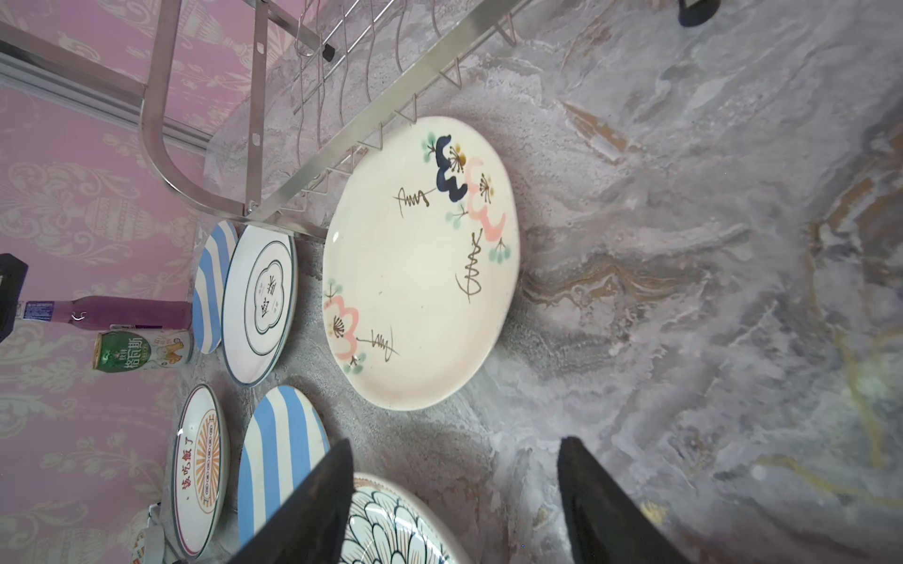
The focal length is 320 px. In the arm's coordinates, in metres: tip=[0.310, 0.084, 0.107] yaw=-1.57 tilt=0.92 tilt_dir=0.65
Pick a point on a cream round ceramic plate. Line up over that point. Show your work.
Cream round ceramic plate: pixel (421, 257)
Going straight down, the gripper lands at: (563, 409)
Error right in the image ≈ -0.100 m
Error up in the image ≈ 0.095 m
Image right, in the arm's axes = (cos(yaw), sin(yaw)) = (cos(-1.57), sin(-1.57)) = (0.001, -1.000)
Image up, in the arm's axes = (-sin(yaw), cos(yaw)) = (1.000, 0.001)
Move = error right * image right + error up * image up = -0.100 * (0.001, -1.000) + 0.095 * (1.000, 0.001) = (0.095, 0.100) m
Target = tip + move = (0.310, 0.084) + (0.095, 0.100) = (0.405, 0.184) m
Length of the move = sqrt(0.095^2 + 0.100^2) = 0.138 m
Lined up before the move (within 0.02 m)? 0.138 >= 0.02, so no
